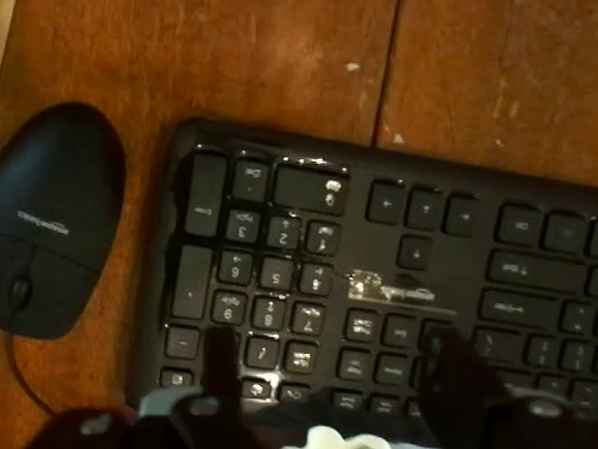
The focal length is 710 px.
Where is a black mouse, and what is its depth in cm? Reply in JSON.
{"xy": [49, 195], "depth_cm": 29.6}
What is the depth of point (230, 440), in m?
0.113
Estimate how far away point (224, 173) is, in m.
0.313
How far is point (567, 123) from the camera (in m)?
0.342
